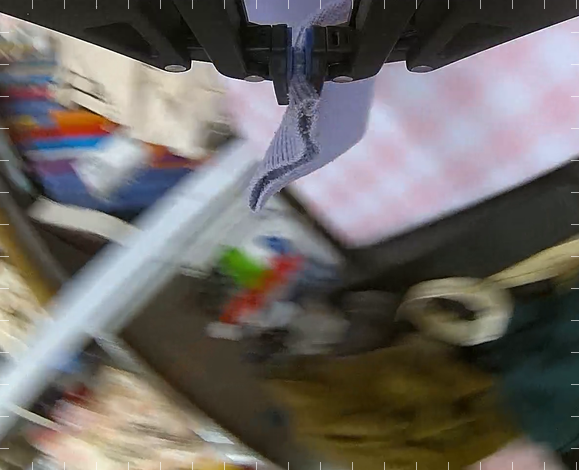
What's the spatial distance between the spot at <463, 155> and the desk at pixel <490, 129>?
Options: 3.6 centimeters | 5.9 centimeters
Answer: 3.6 centimeters
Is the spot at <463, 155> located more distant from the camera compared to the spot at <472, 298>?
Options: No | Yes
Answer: No
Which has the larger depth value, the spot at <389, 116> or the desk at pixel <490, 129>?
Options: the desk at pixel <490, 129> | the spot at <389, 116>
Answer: the spot at <389, 116>
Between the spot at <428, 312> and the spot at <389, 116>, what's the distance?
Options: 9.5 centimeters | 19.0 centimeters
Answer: 19.0 centimeters
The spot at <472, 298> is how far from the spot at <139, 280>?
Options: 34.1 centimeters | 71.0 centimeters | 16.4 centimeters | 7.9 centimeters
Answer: 34.1 centimeters
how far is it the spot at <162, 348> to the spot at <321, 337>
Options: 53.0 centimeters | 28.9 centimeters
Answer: 28.9 centimeters
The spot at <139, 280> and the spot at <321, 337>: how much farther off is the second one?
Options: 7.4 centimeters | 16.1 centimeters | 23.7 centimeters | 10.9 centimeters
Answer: 16.1 centimeters
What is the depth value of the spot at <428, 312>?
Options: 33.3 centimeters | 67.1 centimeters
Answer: 33.3 centimeters
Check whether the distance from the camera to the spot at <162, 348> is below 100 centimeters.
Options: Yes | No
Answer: Yes
